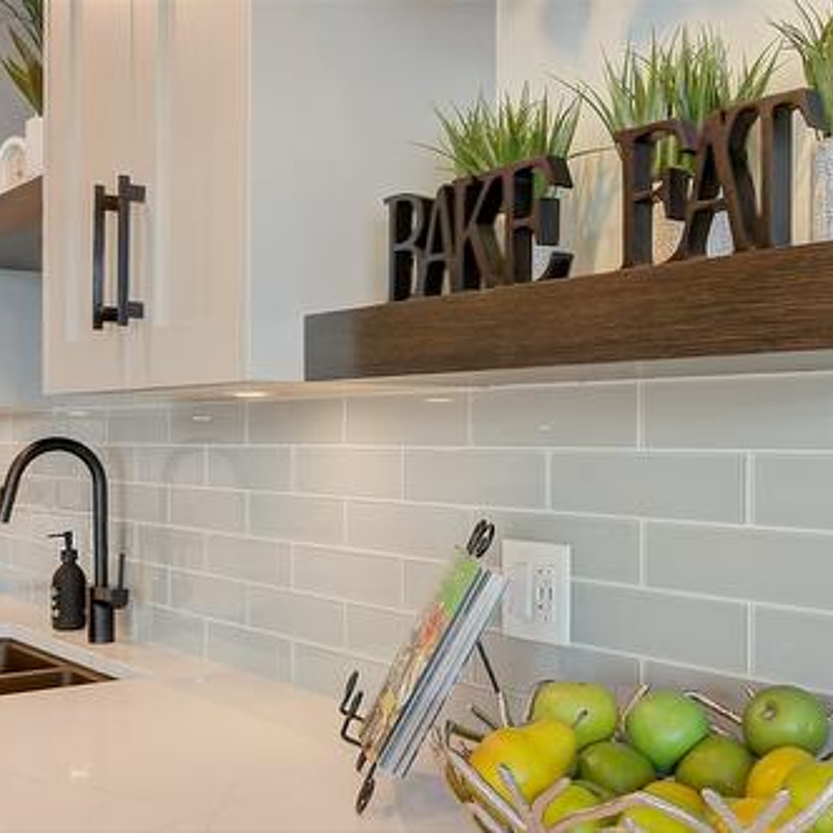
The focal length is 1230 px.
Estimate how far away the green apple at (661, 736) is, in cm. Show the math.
Endpoints: (637, 751), (691, 696)
Real size ~ 6.5 cm
Apparent size = sqrt((691 - 637)**2 + (751 - 696)**2) = 77 px
Distance = focal length * real size / apparent size = 1230 * 6.5 / 77 = 103.8 cm
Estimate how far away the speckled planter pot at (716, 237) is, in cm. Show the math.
Endpoints: (652, 237), (731, 237)
Real size ~ 7.1 cm
Apparent size = 731 - 652 = 79 px
Distance = focal length * real size / apparent size = 1230 * 7.1 / 79 = 110.5 cm
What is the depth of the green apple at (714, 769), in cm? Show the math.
Endpoints: (676, 766), (744, 790)
Real size ~ 5.8 cm
Apparent size = sqrt((744 - 676)**2 + (790 - 766)**2) = 72 px
Distance = focal length * real size / apparent size = 1230 * 5.8 / 72 = 99.1 cm
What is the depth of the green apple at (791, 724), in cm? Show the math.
Endpoints: (741, 720), (830, 720)
Real size ~ 7.2 cm
Apparent size = 830 - 741 = 89 px
Distance = focal length * real size / apparent size = 1230 * 7.2 / 89 = 99.5 cm
